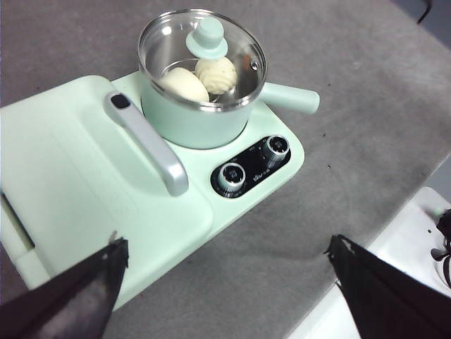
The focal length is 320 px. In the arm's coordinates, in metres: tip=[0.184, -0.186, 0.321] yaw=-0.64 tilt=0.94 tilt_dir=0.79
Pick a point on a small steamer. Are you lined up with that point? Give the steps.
Small steamer: pixel (196, 114)
Going straight down, the gripper lands at: (185, 333)
Gap right in the image ≈ -0.012 m (measured parallel to the ground, though from here the point appears right of the landing spot)
Gap up in the image ≈ 0.203 m
Image right, in the arm's axes = (cos(yaw), sin(yaw)) = (cos(-0.64), sin(-0.64)) = (0.802, -0.597)
Image up, in the arm's axes = (-sin(yaw), cos(yaw)) = (0.597, 0.802)
Move = gap right × image right + gap up × image up = -0.012 × (0.802, -0.597) + 0.203 × (0.597, 0.802) = (0.112, 0.170) m
Goal = tip + move = (0.184, -0.186) + (0.112, 0.170) = (0.296, -0.016) m
Distance to move = √(0.112² + 0.170²) = 0.204 m
Lined up (within 0.02 m)? 0.204 ≥ 0.02, so no
